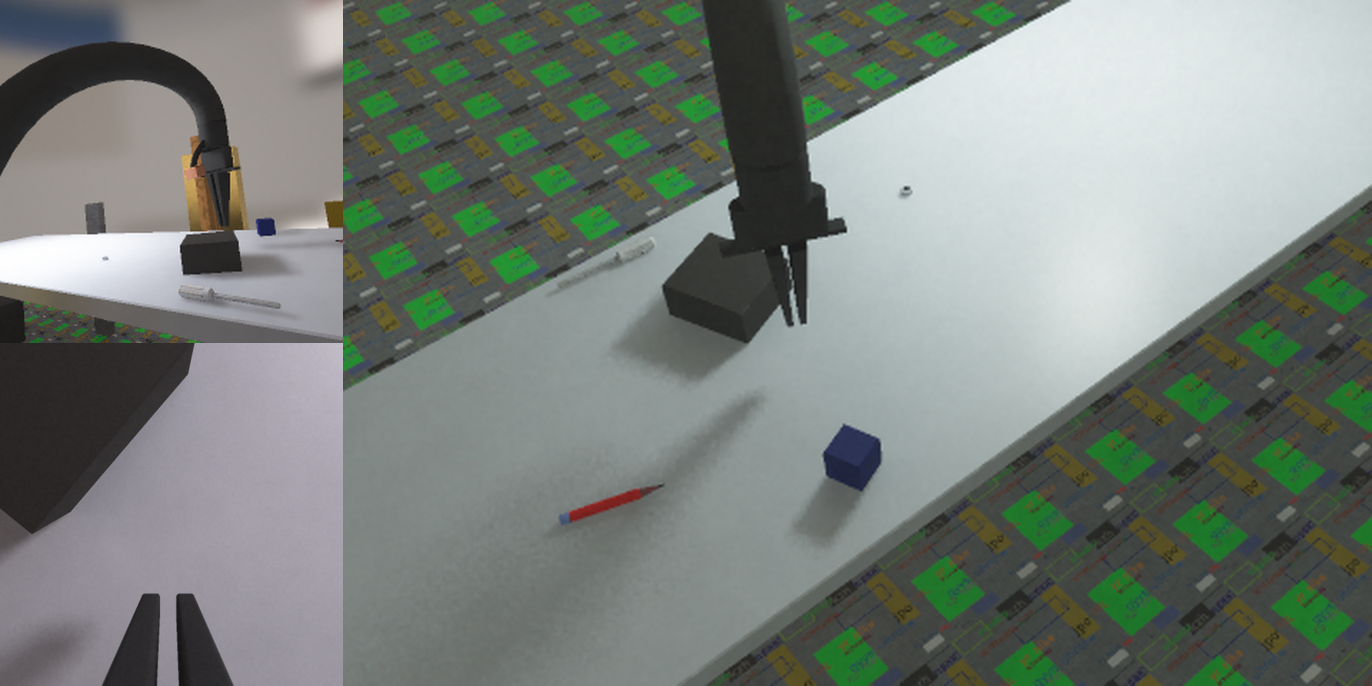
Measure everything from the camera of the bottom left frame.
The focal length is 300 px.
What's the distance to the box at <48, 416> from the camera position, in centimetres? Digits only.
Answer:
10.5
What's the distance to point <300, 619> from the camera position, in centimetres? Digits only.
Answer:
17.2
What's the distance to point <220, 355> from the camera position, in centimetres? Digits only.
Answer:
14.4
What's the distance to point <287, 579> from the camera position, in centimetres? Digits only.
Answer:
16.7
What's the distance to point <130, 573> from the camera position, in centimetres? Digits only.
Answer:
16.6
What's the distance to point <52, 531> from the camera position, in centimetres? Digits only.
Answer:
16.2
